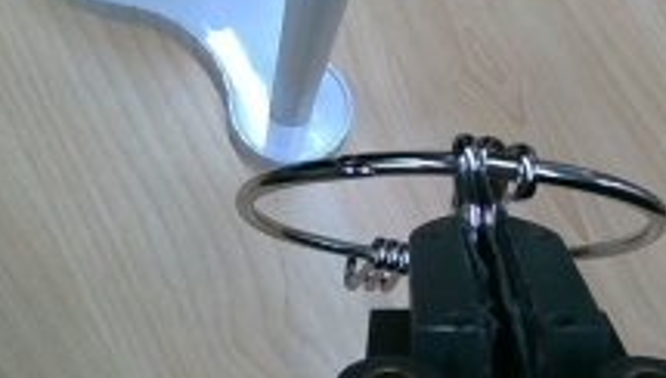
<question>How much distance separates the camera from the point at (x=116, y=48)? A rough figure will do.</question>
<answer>13 inches</answer>
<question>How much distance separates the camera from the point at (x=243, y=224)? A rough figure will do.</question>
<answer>13 inches</answer>
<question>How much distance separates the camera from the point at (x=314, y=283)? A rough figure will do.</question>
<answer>13 inches</answer>
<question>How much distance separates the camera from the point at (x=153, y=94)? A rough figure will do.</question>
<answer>13 inches</answer>
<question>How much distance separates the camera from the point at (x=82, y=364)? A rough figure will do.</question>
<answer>12 inches</answer>
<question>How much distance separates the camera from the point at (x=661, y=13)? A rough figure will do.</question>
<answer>15 inches</answer>
